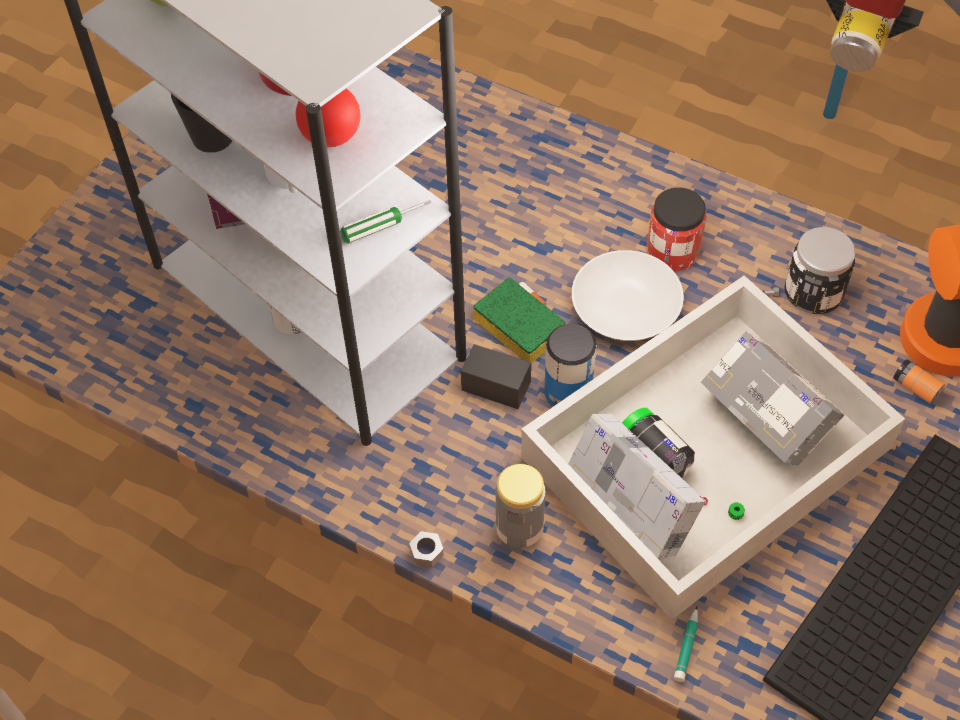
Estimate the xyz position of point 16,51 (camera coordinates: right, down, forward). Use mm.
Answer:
(-1072, -714, 3290)

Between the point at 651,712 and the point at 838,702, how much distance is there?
0.723 meters

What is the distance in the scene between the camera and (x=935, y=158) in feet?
10.060

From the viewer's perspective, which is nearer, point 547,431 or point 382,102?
point 382,102

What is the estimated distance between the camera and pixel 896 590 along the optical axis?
1.785m

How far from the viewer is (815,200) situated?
3.006 metres

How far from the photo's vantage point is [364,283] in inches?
66.06

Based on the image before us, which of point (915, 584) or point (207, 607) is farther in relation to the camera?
point (207, 607)

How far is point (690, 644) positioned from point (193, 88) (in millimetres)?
894

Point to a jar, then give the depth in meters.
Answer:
(520,505), 1.744 meters

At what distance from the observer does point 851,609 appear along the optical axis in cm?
177.2

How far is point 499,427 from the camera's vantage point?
1943mm

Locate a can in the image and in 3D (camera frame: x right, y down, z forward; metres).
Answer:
[568,361], at (0.115, 0.002, 1.856)

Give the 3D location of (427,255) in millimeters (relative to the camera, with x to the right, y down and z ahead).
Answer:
(-78, -155, 2110)

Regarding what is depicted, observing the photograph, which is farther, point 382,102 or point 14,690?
point 14,690

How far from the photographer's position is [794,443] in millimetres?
1843

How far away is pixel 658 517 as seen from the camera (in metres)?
1.746

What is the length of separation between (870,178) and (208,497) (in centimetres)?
153.7

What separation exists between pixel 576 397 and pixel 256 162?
1.685 feet
